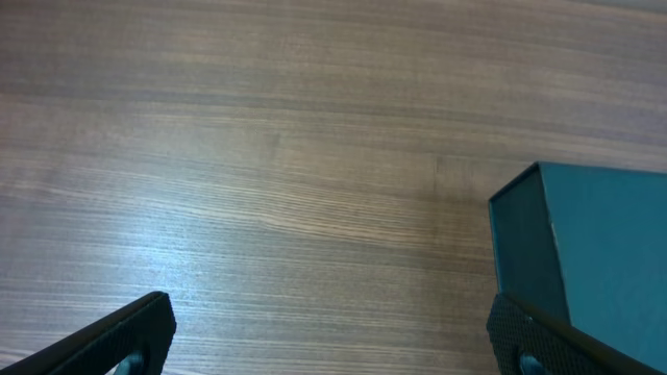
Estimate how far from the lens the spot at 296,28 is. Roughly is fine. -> ~41 cm.
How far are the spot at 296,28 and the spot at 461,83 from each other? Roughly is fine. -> ~21 cm.
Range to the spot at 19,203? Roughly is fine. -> ~30 cm.
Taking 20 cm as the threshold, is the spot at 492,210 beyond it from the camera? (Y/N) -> Y.
